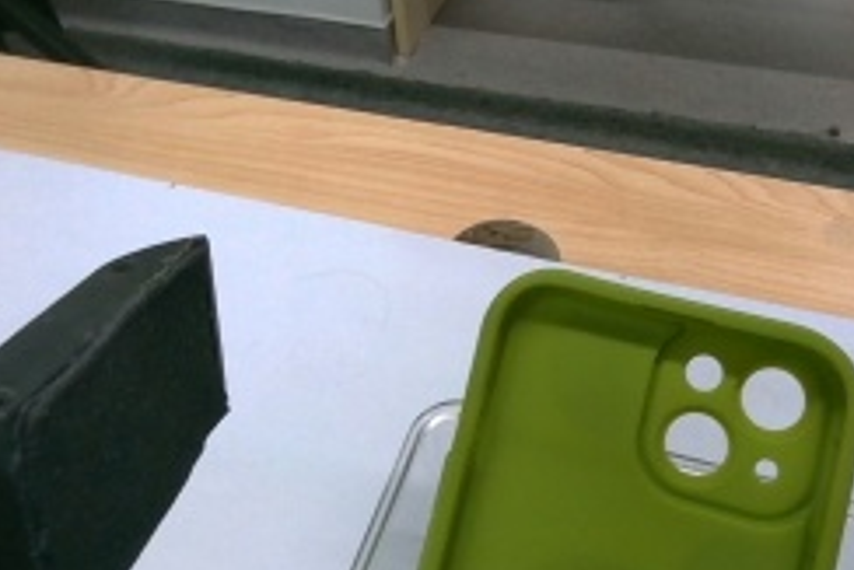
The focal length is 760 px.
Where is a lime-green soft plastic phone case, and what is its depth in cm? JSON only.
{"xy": [607, 540], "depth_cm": 15.4}
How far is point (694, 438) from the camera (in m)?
0.241
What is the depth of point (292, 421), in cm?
25.1
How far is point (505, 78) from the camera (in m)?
1.521
